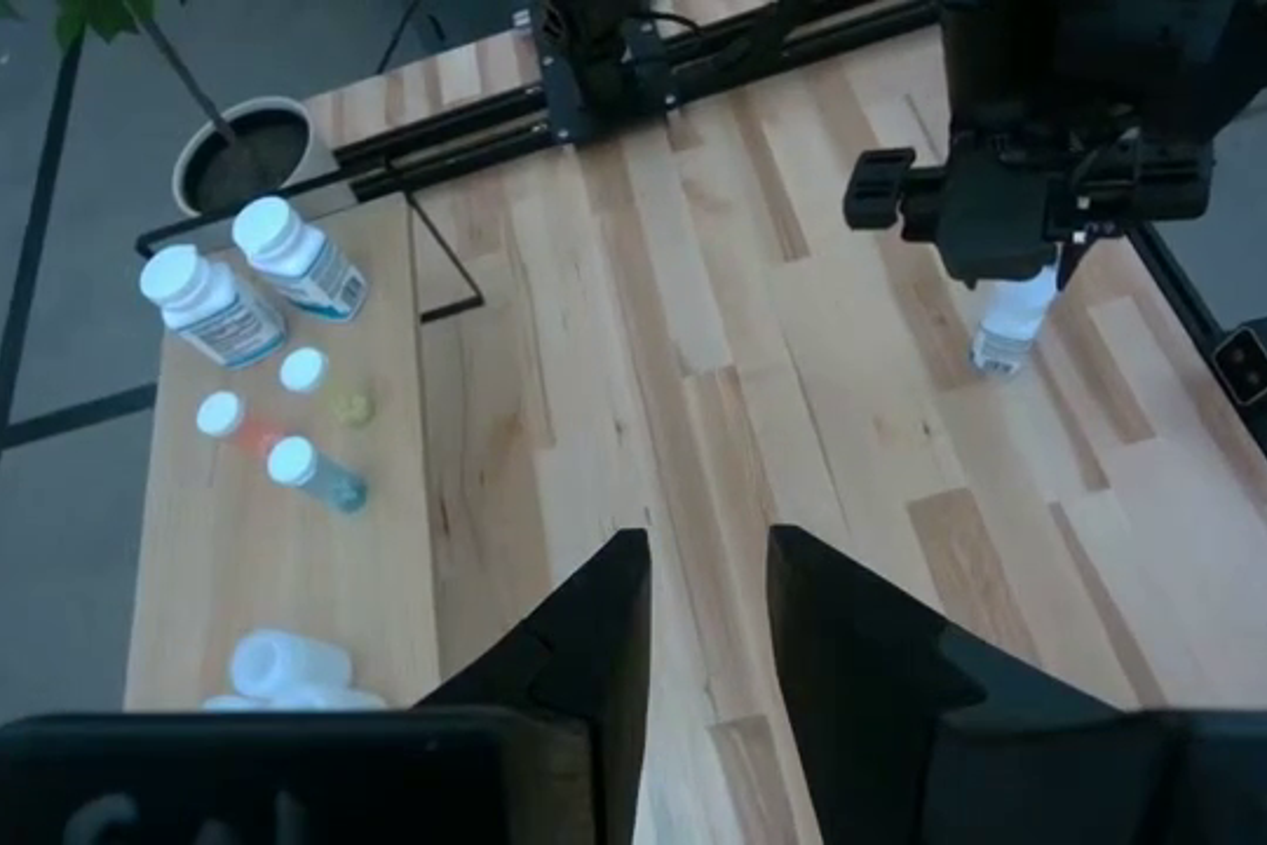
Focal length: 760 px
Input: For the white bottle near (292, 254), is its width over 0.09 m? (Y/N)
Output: N.
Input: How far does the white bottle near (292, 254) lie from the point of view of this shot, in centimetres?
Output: 47.2 cm.
